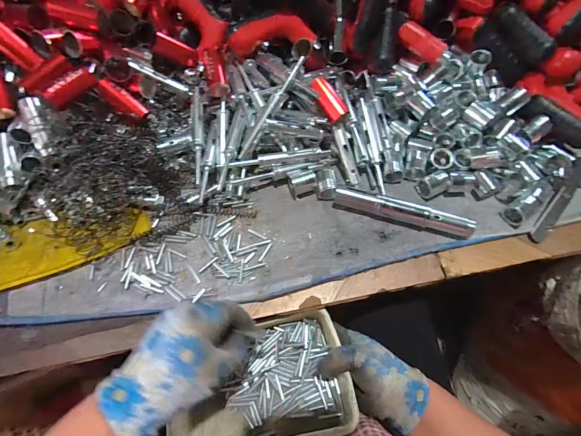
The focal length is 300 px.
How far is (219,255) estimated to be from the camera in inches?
15.15

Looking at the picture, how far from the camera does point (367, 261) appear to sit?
1.251 ft

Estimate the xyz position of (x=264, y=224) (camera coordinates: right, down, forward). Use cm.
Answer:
(-3.5, 0.9, 40.7)

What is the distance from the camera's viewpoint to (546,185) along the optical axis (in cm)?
40.8

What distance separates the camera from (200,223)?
0.405 meters

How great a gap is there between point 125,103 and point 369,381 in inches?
17.53

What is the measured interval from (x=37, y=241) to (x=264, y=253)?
0.977ft

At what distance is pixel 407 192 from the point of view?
42.8cm

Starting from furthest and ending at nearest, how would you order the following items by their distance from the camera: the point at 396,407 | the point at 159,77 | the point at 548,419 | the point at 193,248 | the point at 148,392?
the point at 548,419 → the point at 159,77 → the point at 193,248 → the point at 396,407 → the point at 148,392

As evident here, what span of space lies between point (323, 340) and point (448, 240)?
0.698ft

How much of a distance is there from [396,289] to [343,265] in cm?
7.1

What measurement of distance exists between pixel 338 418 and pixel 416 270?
0.198 meters

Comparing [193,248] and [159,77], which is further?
[159,77]

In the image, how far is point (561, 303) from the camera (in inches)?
18.06

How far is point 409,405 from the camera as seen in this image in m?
0.314

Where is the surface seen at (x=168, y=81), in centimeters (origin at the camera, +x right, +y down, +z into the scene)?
(-17.8, -19.8, 43.7)

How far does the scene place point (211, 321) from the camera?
255 millimetres

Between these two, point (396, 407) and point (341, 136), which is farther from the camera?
point (341, 136)

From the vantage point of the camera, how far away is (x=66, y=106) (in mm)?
364

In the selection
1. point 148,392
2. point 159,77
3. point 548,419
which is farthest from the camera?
point 548,419

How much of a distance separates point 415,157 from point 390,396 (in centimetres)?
30.8

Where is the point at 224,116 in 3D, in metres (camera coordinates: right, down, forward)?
(-0.094, -0.145, 0.430)
